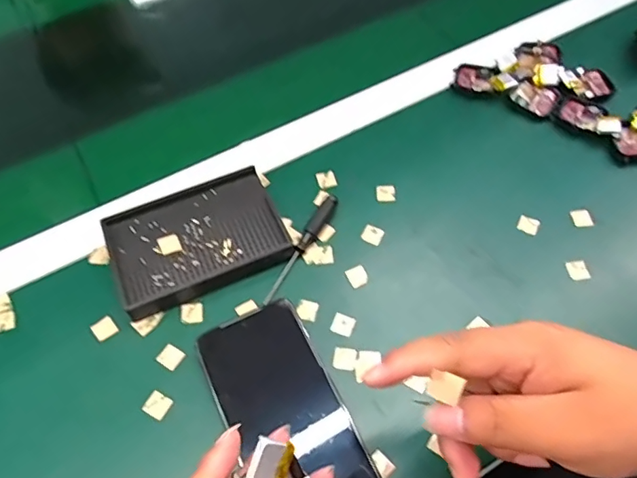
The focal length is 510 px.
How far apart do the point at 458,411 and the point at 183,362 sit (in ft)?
0.695

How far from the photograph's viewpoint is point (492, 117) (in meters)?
0.485

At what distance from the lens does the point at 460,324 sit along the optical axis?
40.1cm

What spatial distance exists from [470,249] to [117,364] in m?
0.296

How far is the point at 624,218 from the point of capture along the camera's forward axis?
1.416ft

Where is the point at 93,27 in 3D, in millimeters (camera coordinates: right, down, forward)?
(-502, -472, 1131)

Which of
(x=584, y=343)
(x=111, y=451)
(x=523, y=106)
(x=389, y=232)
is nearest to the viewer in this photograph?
(x=584, y=343)

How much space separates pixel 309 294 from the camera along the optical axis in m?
0.403

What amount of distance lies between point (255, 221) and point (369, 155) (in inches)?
5.10

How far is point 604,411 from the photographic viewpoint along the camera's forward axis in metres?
0.227

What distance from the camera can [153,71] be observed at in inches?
47.77

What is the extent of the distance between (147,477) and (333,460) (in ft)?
0.411

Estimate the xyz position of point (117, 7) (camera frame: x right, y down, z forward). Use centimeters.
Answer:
(-44.4, -51.2, 111.8)

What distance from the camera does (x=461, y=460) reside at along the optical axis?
0.262 meters

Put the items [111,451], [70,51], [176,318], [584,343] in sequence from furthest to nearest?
1. [70,51]
2. [176,318]
3. [111,451]
4. [584,343]

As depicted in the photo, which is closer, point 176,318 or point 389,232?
point 176,318

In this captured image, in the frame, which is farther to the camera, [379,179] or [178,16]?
[178,16]

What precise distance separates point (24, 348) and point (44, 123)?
0.940 m

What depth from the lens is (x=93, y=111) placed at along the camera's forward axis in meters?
1.209

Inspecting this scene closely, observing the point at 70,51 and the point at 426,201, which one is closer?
the point at 426,201

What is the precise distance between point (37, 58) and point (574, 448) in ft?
4.083

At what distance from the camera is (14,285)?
41.3cm

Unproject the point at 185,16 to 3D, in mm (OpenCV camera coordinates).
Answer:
(-300, -501, 1141)
